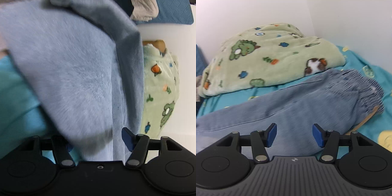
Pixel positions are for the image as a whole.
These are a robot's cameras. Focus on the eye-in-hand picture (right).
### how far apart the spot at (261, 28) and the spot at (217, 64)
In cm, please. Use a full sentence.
The spot at (261, 28) and the spot at (217, 64) are 49.4 cm apart.

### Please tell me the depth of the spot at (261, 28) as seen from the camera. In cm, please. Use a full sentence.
Relative to the camera, the spot at (261, 28) sits at a depth of 79.5 cm.

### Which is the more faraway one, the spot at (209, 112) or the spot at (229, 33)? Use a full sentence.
For the spot at (209, 112) versus the spot at (229, 33), the deeper object is the spot at (229, 33).

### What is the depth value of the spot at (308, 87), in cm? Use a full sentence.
The camera is separated from the spot at (308, 87) by 31.3 cm.

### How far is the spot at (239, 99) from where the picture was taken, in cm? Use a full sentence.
Looking through the camera, the spot at (239, 99) is about 45.4 cm away.

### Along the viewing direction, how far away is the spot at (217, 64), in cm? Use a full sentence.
The distance from the camera to the spot at (217, 64) is 55.7 cm.

